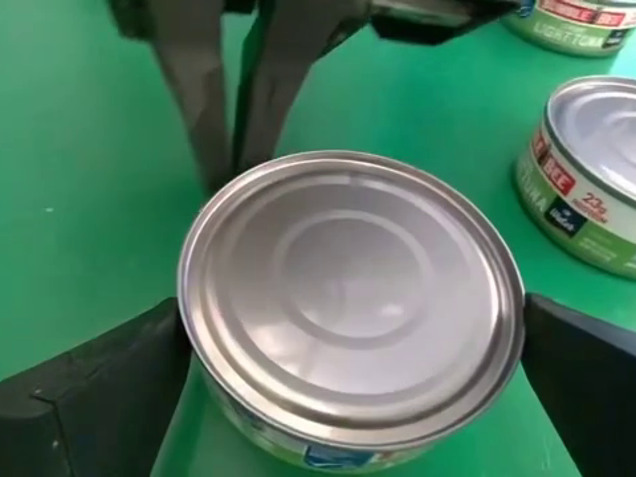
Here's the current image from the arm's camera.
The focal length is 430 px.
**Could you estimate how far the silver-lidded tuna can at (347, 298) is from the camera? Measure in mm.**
Maybe 100 mm.

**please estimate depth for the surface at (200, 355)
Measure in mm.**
About 89 mm.

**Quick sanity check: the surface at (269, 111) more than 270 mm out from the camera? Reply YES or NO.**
NO

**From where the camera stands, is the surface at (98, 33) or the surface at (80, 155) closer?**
The surface at (80, 155), by the look of it.

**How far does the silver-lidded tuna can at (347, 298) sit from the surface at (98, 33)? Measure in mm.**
About 218 mm, straight-line.

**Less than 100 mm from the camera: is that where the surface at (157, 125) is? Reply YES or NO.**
NO

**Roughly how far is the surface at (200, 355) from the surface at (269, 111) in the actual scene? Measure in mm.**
They're about 71 mm apart.

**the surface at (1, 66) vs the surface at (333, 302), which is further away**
The surface at (1, 66), I'd say.

